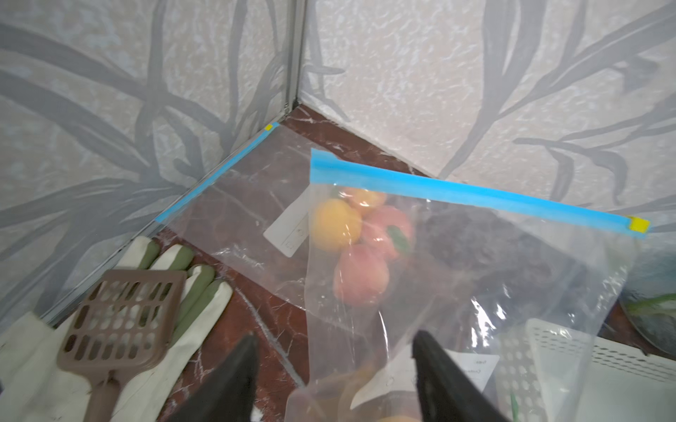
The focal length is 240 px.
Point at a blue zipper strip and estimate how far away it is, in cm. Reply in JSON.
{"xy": [160, 218], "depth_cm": 33.2}
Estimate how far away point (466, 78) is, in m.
0.404
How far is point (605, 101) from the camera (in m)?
0.350
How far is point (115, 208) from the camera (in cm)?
31.3
